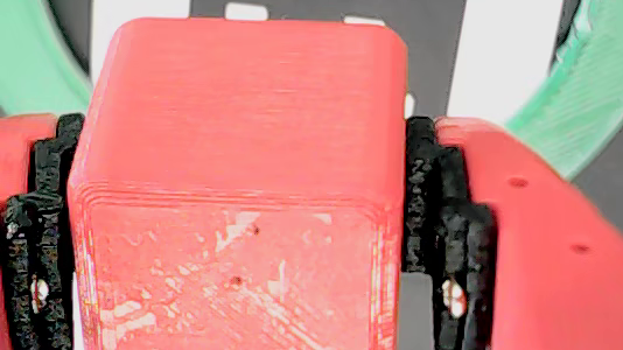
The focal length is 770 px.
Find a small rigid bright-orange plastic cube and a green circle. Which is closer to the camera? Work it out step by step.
Small rigid bright-orange plastic cube: pixel (237, 180), depth: about 10.5 cm
Green circle: pixel (610, 56), depth: about 20.4 cm
Comparison: 10.5 < 20.4
Closer: small rigid bright-orange plastic cube
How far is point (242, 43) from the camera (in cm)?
12.3
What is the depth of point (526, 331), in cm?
8.3
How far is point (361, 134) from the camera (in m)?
0.112
